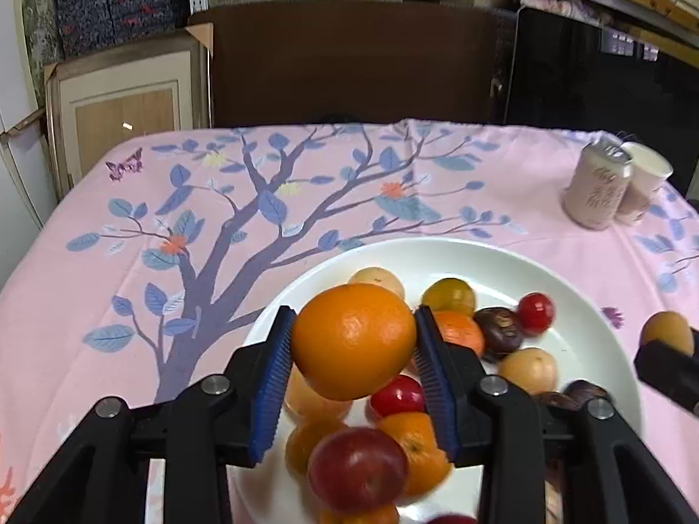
Query: will need to grip the orange at x=353, y=335, how wide is it
(a) 6.5in (b) 1.5in (c) 3.1in (d) 0.7in
Result: b
Query: Which has the larger distance to the camera, the red apple at x=356, y=472 or the red tomato at x=534, y=311?
(a) the red tomato (b) the red apple
Result: a
Query: Do you think the white plate at x=583, y=346 or the orange at x=353, y=335 is closer to the camera?
(a) the orange (b) the white plate
Result: a
